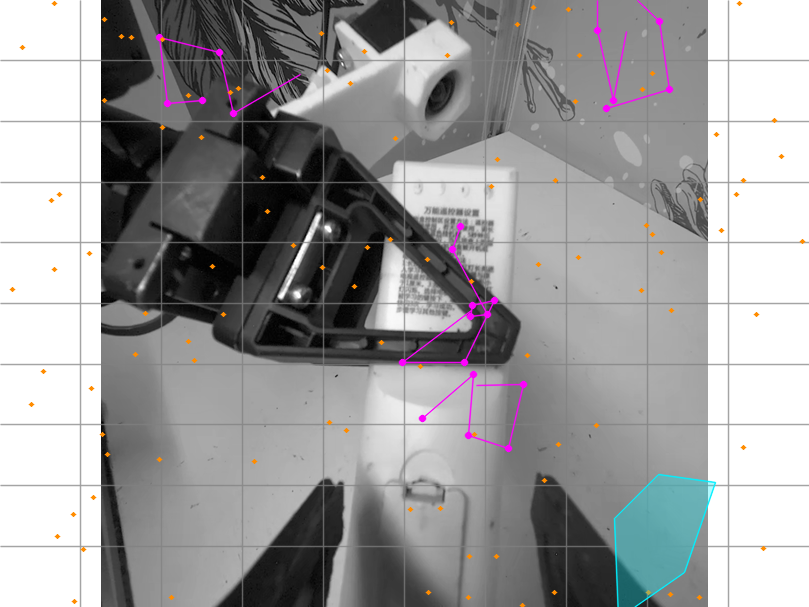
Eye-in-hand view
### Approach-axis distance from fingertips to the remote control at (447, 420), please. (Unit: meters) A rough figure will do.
0.02 m

